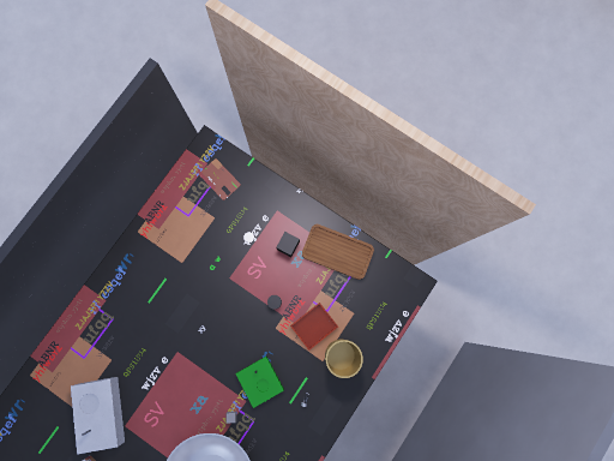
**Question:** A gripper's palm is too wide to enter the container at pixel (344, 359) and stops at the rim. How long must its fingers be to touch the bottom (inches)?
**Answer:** 3.8 in

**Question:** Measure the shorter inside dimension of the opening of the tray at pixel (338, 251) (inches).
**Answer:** 2.7 in

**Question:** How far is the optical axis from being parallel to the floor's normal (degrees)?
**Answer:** 9 degrees

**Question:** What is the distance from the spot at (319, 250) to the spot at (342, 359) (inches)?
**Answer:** 9.4 in

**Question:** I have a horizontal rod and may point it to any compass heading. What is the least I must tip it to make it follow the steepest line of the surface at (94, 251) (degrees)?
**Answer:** 90 degrees

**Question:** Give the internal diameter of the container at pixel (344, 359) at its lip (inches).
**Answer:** 2.6 in

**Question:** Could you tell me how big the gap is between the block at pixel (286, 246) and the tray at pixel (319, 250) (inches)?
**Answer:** 0.5 in

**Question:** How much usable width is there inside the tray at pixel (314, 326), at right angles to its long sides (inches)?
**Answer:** 2.4 in

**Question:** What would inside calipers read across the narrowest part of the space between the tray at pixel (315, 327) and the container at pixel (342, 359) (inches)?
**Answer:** 0.6 in

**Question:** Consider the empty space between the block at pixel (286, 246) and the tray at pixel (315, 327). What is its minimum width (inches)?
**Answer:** 4.6 in

